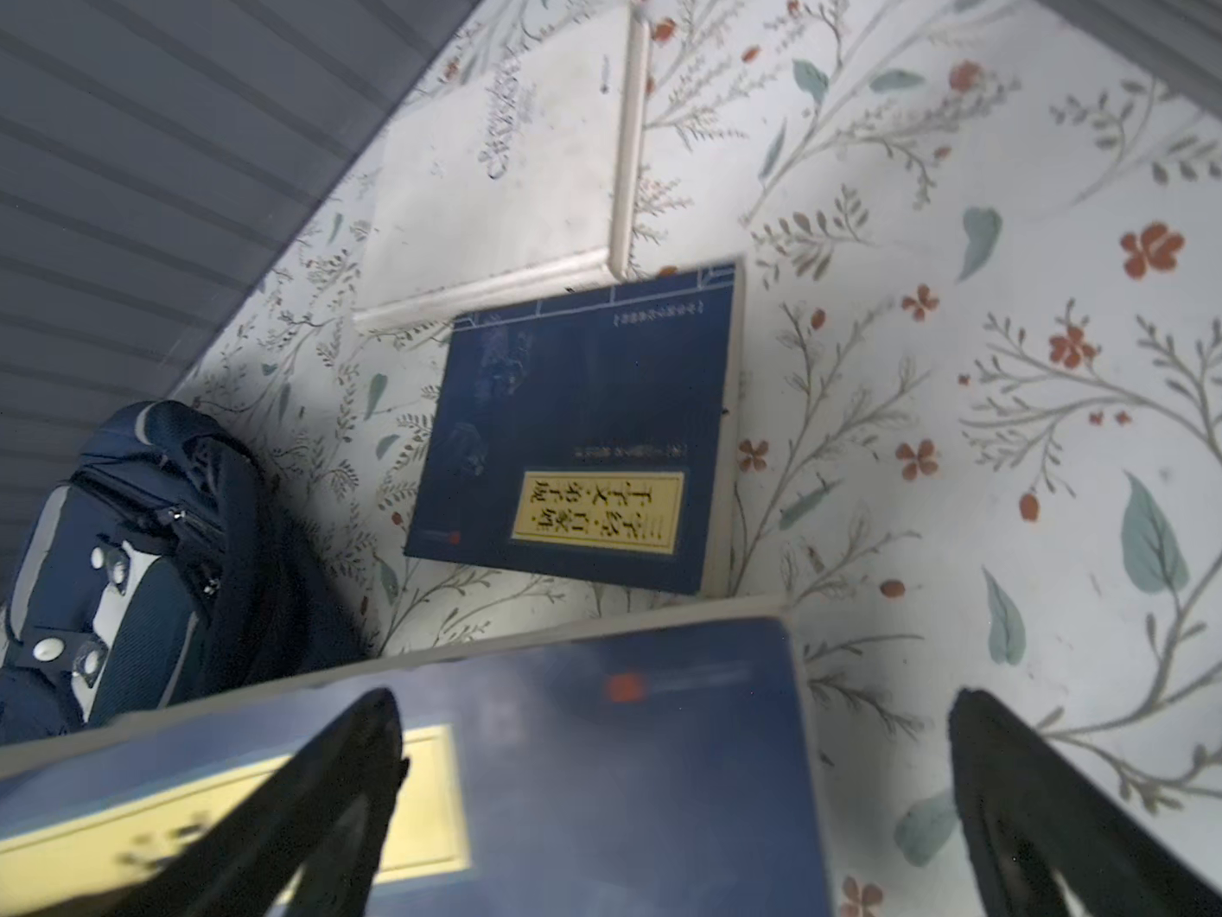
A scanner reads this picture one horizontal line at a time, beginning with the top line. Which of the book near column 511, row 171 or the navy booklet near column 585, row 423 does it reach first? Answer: The book
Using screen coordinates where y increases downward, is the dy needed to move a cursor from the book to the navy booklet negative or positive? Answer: Positive
